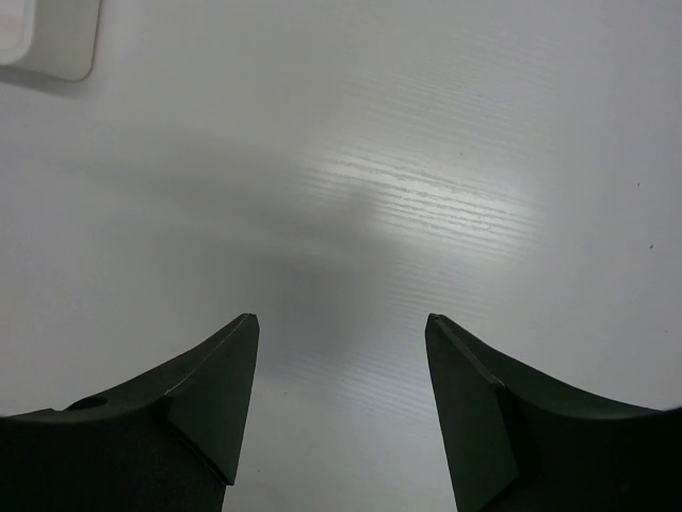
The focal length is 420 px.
distance between the spot at [355, 368] and the spot at [323, 412] (millimetres) = 37
range the spot at [599, 163] to the spot at [279, 486] (millimetres) = 295
distance camera to the spot at [599, 163] (millimetres) = 252
true distance the spot at [570, 227] to the spot at [334, 369] (millimetres) = 174
the spot at [570, 227] depth (millimetres) = 258
the spot at [323, 412] camera depth (millimetres) = 278
depth at the spot at [164, 203] (millimetres) = 260
sensor-to-spot at [334, 369] distance (millimetres) = 274
